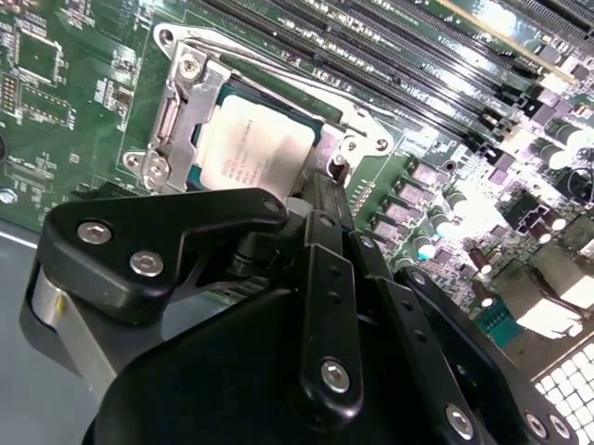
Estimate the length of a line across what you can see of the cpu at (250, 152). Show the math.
Real size ≈ 4.2 cm
Edges: (202, 132), (297, 173)
Apparent size = √((297 − 202)² + (173 − 132)²) = 103 px
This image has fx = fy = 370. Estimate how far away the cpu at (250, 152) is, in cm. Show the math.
Depth = focal length × real size ÷ apparent size = 370 × 4.2 ÷ 103 = 15.1 cm
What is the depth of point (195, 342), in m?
0.065
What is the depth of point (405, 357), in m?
0.076
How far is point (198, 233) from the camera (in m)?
0.088
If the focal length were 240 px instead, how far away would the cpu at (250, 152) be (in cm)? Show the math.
Depth = focal length × real size ÷ apparent size = 240 × 4.2 ÷ 103 = 9.8 cm
